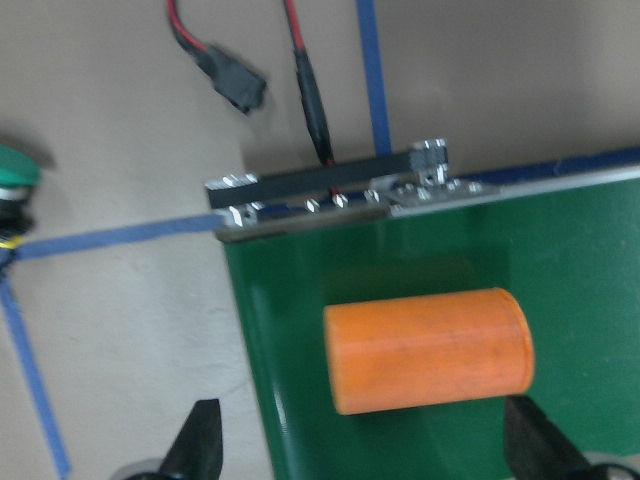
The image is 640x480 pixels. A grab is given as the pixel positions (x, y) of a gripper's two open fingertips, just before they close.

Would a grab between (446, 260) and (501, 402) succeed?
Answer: Yes

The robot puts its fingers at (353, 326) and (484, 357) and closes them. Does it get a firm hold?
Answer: No

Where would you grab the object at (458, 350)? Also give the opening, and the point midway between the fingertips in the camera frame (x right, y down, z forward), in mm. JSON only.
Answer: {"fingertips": [[385, 419], [455, 264]], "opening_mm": 83, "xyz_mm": [46, 48, 219]}

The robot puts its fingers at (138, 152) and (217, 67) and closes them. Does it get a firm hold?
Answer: No

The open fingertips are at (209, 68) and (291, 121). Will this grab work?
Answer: No

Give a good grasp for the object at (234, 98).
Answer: [[207, 109], [254, 47]]

